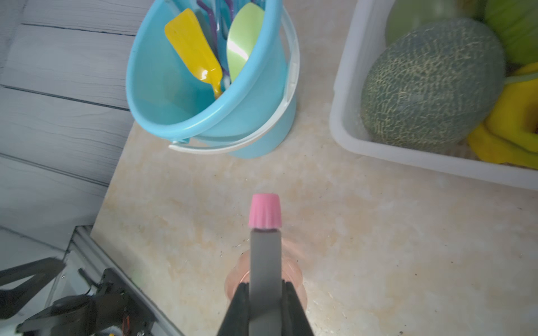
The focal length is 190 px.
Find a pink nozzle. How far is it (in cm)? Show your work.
Position in the image: (266, 201)
Edge pixels: (250, 211), (280, 211)
Size in pixels = 280 - 250 = 30 px
True size ≈ 1.3 cm
Depth = focal length × true size / size in pixels = 190 × 1.3 / 30 = 8.2 cm
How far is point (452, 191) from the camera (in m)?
0.235
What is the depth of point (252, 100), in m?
0.199
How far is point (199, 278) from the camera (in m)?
0.366
